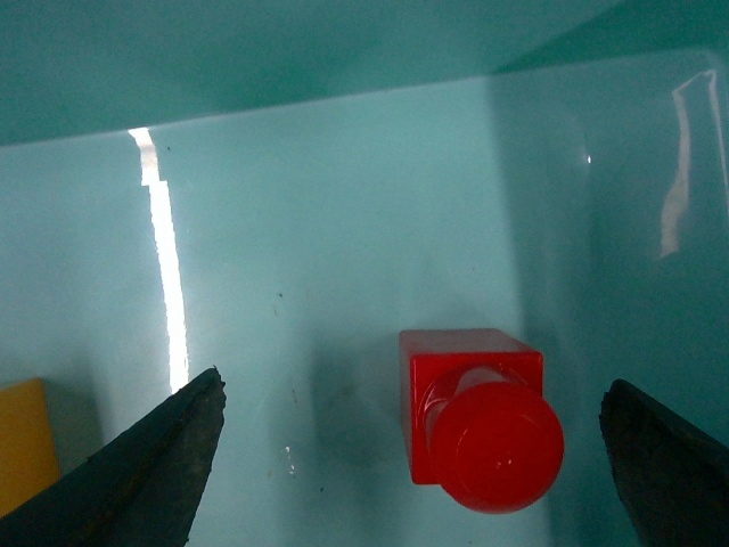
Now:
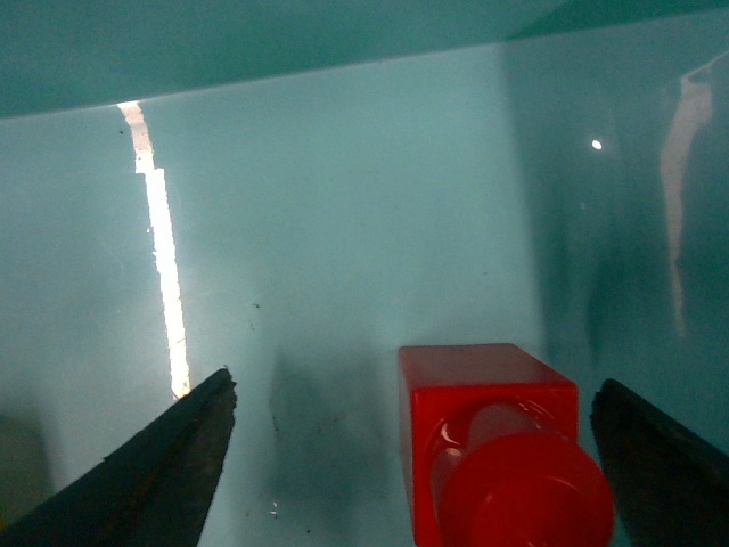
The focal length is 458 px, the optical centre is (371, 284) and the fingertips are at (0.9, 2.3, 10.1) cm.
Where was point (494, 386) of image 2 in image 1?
[476, 354]
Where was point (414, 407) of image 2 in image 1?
[411, 370]
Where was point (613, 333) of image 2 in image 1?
[583, 322]
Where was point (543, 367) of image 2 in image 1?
[517, 343]
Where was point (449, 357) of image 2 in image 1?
[441, 335]
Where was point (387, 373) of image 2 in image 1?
[391, 354]
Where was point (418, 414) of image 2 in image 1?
[415, 376]
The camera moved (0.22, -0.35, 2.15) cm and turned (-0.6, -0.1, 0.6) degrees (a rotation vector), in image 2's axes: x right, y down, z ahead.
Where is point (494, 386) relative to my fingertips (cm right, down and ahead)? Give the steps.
Match in image 1: (476, 354)
Lens distortion: small
Corrected for the turn = (476, 354) rotated by (0.6, 0.1, -0.6) degrees = (477, 348)
Disparity in y = 348 - 386 = -38 px
Pixels from centre = 348 - 284 = 64 px
Depth = (focal length * move down - pixels from centre * move ahead) / disparity = (458 * (-0.35) - 64 * 2.15) / (-38) = (-160.3 - 137.6) / (-38) = -297.9 / (-38) = 7.8 cm
Right of the camera = (x - centre x) * depth / focal length = (494 - 371) * 7.8 / 458 = 2.1 cm
Down from the camera = (y - centre y) * depth / focal length = (386 - 284) * 7.8 / 458 = 1.7 cm
From the fingertips = (right, down, depth) - fingertips = (2.1, 1.7, 7.8) - (0.9, 2.3, 10.1) = (1.2, -0.6, -2.3) cm
Would the fingertips close on that exact spot? maybe
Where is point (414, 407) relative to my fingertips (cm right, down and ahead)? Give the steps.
Match in image 1: (411, 370)
Lens distortion: small
Corrected for the turn = (411, 370) rotated by (0.6, 0.1, -0.6) degrees = (413, 365)
Disparity in y = 365 - 407 = -42 px
Pixels from centre = 365 - 284 = 81 px
Depth = (focal length * move down - pixels from centre * move ahead) / disparity = (458 * (-0.35) - 81 * 2.15) / (-42) = (-160.3 - 174.15) / (-42) = -334.45 / (-42) = 8.0 cm
Right of the camera = (x - centre x) * depth / focal length = (414 - 371) * 8.0 / 458 = 0.8 cm
Down from the camera = (y - centre y) * depth / focal length = (407 - 284) * 8.0 / 458 = 2.1 cm
From the fingertips = (right, down, depth) - fingertips = (0.8, 2.1, 8.0) - (0.9, 2.3, 10.1) = (-0.1, -0.2, -2.1) cm
Would the fingertips close on that exact spot? maybe
